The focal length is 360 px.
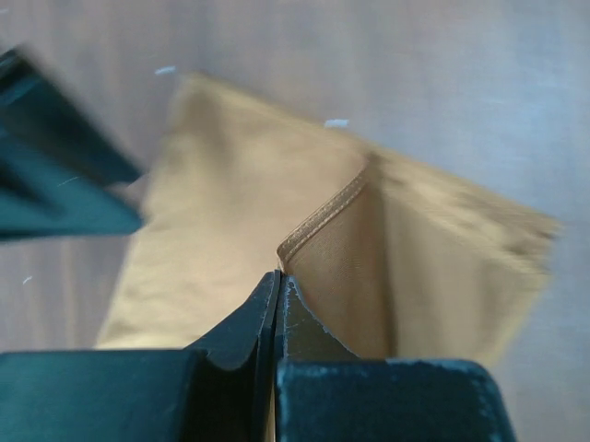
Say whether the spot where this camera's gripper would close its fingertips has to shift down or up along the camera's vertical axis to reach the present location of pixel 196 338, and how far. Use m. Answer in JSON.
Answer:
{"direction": "down", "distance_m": 0.060}

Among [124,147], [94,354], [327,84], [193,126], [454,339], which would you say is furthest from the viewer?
[124,147]

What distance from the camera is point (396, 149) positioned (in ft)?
0.666

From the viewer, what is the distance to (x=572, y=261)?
0.569 feet

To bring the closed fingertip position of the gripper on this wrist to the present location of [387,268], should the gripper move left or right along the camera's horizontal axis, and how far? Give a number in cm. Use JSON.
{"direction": "right", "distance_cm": 5.5}

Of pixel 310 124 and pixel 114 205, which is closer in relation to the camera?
pixel 114 205

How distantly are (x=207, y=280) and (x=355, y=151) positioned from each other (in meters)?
0.137

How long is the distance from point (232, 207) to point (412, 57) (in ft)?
0.473

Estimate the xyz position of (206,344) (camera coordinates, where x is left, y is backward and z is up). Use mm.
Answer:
(21, -78, -26)

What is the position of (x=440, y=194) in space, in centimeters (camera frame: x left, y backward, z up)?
(-7.6, -19.5, 1.6)

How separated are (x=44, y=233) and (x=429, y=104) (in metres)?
0.199

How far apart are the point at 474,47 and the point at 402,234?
0.344ft

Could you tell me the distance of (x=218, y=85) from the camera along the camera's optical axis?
247mm

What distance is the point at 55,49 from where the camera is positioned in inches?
12.20

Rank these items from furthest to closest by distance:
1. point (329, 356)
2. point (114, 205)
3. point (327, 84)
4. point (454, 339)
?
point (327, 84) > point (454, 339) > point (114, 205) > point (329, 356)

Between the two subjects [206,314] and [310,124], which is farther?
[206,314]

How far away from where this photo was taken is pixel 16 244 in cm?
34.4

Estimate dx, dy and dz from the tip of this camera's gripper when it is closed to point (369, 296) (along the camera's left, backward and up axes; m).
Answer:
(-0.045, -0.044, -0.015)

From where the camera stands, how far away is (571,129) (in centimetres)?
17.1

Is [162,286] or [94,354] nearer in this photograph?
[94,354]

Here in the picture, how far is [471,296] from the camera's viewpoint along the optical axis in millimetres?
191

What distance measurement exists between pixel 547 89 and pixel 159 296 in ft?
0.922

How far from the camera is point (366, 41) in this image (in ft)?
0.679

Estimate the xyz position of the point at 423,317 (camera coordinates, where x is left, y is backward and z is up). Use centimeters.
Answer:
(-6.8, -19.8, -5.2)

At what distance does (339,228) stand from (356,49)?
10.8cm

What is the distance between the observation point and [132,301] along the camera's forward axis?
0.289 meters

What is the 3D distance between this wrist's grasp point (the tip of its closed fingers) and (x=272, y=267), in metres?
0.089
